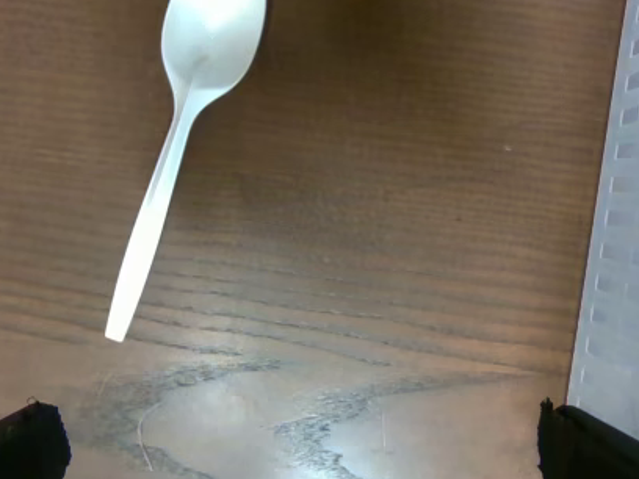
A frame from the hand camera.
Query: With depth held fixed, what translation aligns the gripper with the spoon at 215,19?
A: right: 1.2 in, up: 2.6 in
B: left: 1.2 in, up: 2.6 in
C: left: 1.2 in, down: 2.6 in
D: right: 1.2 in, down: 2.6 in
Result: B: left: 1.2 in, up: 2.6 in
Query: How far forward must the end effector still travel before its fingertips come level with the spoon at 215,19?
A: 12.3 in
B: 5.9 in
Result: B: 5.9 in
